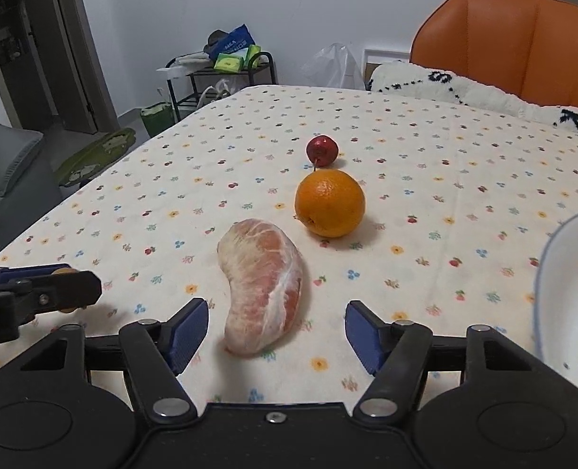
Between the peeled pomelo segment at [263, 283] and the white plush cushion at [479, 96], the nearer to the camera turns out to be the peeled pomelo segment.
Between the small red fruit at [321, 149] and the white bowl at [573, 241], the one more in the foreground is the white bowl.
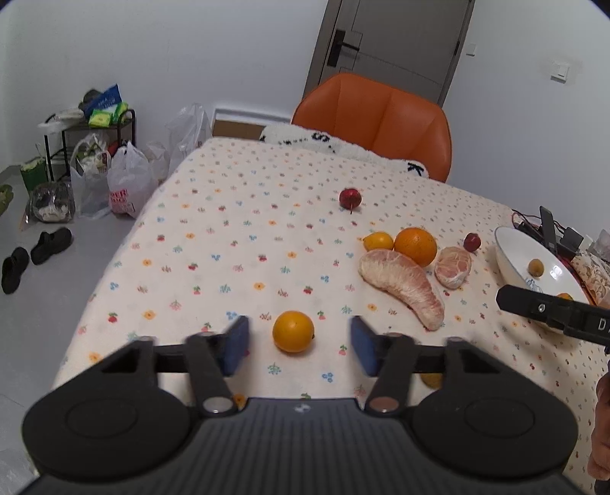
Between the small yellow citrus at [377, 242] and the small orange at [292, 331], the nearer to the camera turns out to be the small orange.
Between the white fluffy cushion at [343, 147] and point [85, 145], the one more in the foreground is the white fluffy cushion at [343, 147].
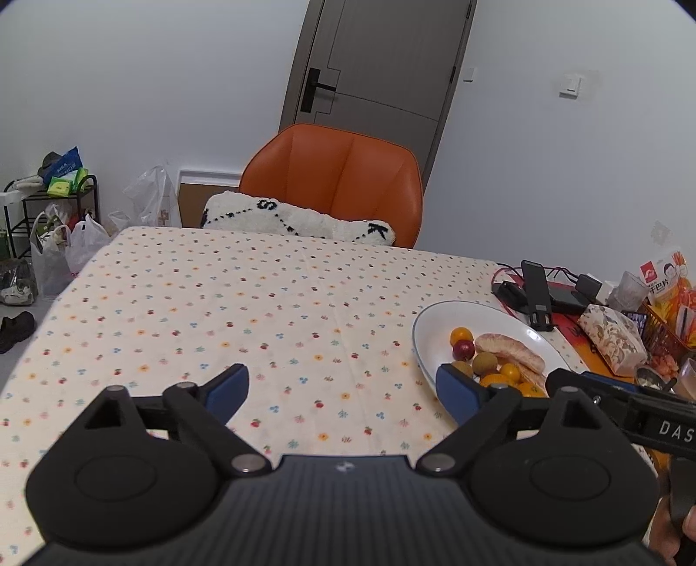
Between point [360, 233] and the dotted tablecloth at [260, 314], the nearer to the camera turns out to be the dotted tablecloth at [260, 314].
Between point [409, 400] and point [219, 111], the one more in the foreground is point [409, 400].
